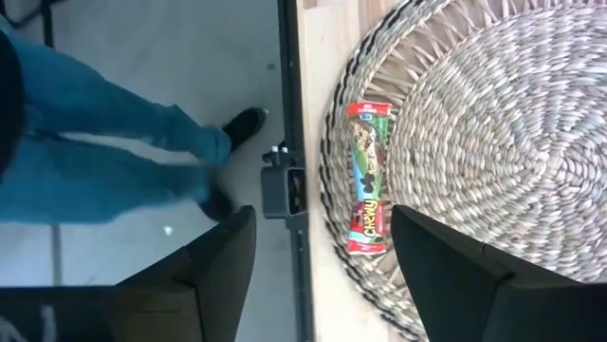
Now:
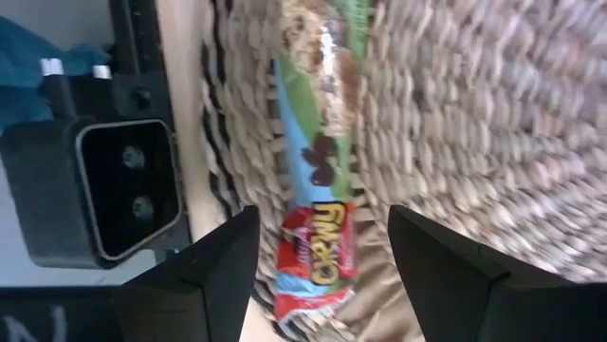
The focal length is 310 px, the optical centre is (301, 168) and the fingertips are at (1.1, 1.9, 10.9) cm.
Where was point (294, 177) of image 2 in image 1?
[357, 191]
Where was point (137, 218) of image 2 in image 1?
[298, 203]
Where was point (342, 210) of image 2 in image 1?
[376, 203]
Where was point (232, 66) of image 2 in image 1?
[333, 148]
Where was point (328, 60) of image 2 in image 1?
[371, 146]
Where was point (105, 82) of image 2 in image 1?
[286, 153]
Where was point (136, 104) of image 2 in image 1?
[295, 162]
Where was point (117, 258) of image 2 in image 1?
[292, 216]
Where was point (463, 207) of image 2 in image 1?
[437, 210]
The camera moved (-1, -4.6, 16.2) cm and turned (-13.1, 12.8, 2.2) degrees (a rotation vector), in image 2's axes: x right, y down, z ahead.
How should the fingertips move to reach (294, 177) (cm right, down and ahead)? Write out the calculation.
In image 1: (357, 191)
Lens distortion: small
With the camera's turn undone = (357, 191) rotated by (13.1, -12.8, -2.2) degrees = (287, 119)
Disparity in y = 119 − 177 = -58 px
Pixels from centre = 119 − 168 = -49 px
Depth = (focal length × move down − pixels from centre × move ahead) / disparity = (310 × (-4.6) − (-49) × 16.2) / (-58) = (-1426 − (-793.8)) / (-58) = -632.2 / (-58) = 10.9 cm
Right of the camera = (x − centre x) × depth / focal length = (294 − 301) × 10.9 / 310 = -0.2 cm
Down from the camera = (y − centre y) × depth / focal length = (177 − 168) × 10.9 / 310 = 0.3 cm
Offset = (right, down, depth) − fingertips = (-0.2, 0.3, 10.9) − (1.1, 1.9, 10.9) = (-1.3, -1.6, 0.0) cm
Between the fingers? maybe
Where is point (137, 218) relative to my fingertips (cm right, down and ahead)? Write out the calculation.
In image 1: (298, 203)
Lens distortion: small
With the camera's turn undone = (298, 203) rotated by (13.1, -12.8, -2.2) degrees = (227, 133)
Disparity in x = 227 − 137 = 90 px
Pixels from centre = 227 − 301 = -74 px
Depth = (focal length × move right − pixels from centre × move ahead) / disparity = (310 × (-1) − (-74) × 16.2) / 90 = (-310 − (-1198.8)) / 90 = 888.8 / 90 = 9.9 cm
Right of the camera = (x − centre x) × depth / focal length = (137 − 301) × 9.9 / 310 = -5.2 cm
Down from the camera = (y − centre y) × depth / focal length = (218 − 168) × 9.9 / 310 = 1.6 cm
Offset = (right, down, depth) − fingertips = (-5.2, 1.6, 9.9) − (1.1, 1.9, 10.9) = (-6.3, -0.3, -1.0) cm
Between the fingers? no
